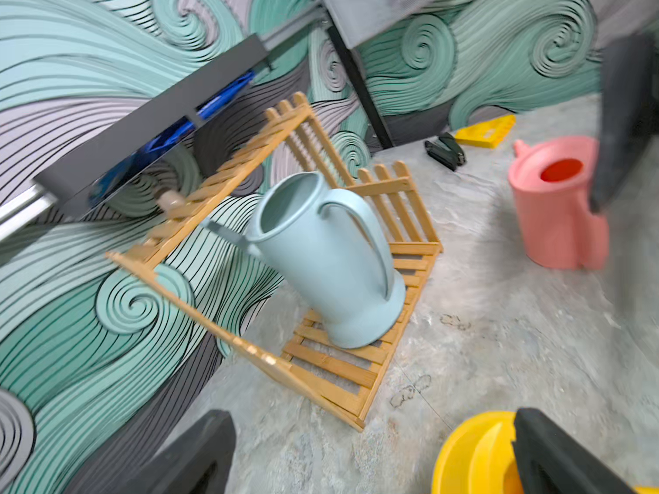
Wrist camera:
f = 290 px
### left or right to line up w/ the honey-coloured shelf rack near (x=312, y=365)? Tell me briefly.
Left, that's it.

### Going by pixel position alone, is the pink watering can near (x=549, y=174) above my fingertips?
Yes.

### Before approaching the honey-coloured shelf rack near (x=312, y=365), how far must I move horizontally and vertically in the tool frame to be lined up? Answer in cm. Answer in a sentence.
Move the gripper 9.4cm left and 26.2cm down.

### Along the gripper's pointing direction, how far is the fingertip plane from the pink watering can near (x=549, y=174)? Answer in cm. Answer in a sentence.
I'd say 28.0cm.

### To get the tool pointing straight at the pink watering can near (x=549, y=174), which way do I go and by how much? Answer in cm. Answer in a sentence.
Shift 20.6cm right and 1.4cm up.

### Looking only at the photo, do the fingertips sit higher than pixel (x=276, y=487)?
Yes.

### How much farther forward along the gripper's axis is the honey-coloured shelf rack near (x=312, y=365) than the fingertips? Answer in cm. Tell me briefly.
Something like 27.7cm.

